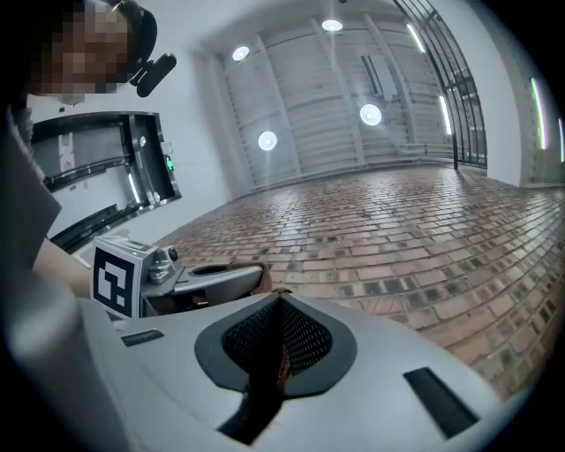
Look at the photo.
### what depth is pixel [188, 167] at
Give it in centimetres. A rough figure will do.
I'd say 253 cm.

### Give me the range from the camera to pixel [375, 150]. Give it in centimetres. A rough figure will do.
It's roughly 321 cm from the lens.

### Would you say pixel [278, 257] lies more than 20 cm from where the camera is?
yes

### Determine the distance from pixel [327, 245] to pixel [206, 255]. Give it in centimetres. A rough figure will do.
About 76 cm.

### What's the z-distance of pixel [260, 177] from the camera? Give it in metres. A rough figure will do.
4.43 m.

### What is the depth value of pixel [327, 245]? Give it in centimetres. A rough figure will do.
59 cm from the camera.

